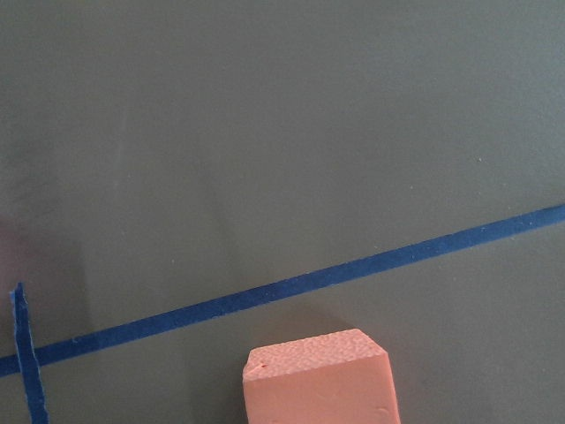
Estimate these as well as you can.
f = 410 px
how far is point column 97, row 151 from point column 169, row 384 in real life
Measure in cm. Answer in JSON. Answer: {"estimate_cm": 13.5}
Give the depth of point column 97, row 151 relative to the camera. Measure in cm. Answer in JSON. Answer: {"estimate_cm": 23.3}
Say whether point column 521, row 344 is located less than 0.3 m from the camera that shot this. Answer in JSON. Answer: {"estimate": true}
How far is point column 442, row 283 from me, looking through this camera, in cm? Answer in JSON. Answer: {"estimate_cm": 22.6}
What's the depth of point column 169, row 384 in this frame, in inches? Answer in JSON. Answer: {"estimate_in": 8.6}
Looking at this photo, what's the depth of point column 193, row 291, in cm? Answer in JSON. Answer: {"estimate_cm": 22.4}
